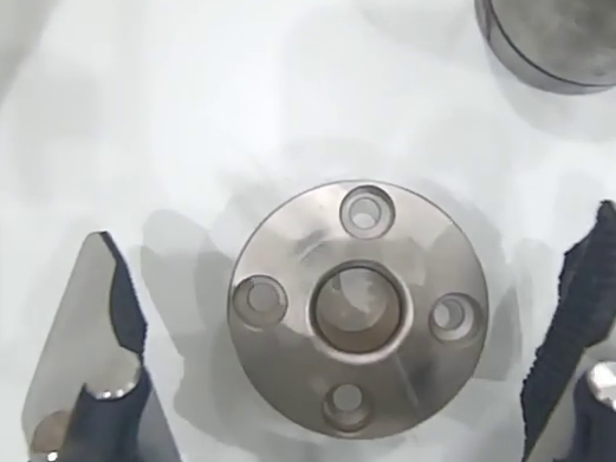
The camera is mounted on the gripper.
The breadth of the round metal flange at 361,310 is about 52 mm.
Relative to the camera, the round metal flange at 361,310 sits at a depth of 114 mm.
